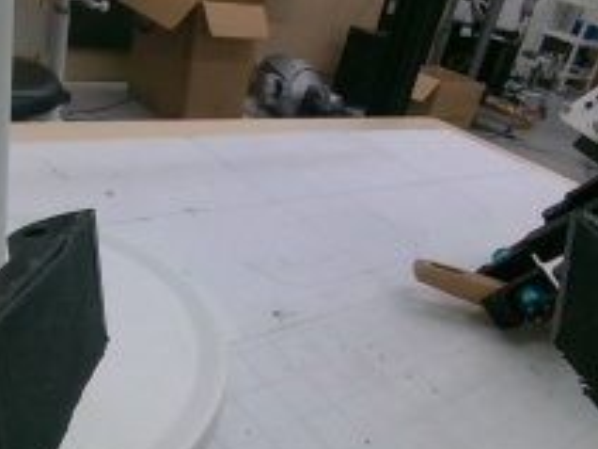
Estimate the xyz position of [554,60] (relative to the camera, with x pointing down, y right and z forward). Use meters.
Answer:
(-1.287, 1.999, 4.872)

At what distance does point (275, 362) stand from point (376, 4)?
11.377 ft

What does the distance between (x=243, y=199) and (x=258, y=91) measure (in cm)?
231.5

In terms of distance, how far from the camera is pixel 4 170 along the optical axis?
21.4cm

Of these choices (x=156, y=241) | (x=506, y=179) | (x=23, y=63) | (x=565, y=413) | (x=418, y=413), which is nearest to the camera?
(x=418, y=413)

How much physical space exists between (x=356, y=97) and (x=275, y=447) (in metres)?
3.230

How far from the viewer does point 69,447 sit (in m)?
0.209

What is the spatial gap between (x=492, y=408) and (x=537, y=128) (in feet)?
12.772

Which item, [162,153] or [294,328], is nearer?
[294,328]

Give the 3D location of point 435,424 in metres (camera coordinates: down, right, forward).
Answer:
(0.092, 0.062, 0.284)

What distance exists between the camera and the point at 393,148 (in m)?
0.662

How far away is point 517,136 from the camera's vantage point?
358.0 cm

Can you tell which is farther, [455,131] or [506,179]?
[455,131]

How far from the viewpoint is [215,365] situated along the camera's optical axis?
0.267 m

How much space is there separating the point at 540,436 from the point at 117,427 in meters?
0.197

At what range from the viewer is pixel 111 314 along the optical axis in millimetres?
280

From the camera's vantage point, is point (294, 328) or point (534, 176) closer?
point (294, 328)

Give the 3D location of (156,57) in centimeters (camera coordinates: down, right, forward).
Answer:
(-68.0, -58.3, 246.6)

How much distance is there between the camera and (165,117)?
8.145 ft

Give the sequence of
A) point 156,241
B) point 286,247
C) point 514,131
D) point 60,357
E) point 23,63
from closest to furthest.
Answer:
point 60,357 → point 156,241 → point 286,247 → point 23,63 → point 514,131

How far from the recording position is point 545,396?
0.325 metres

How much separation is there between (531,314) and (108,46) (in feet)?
8.725

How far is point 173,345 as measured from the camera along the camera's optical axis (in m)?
0.271
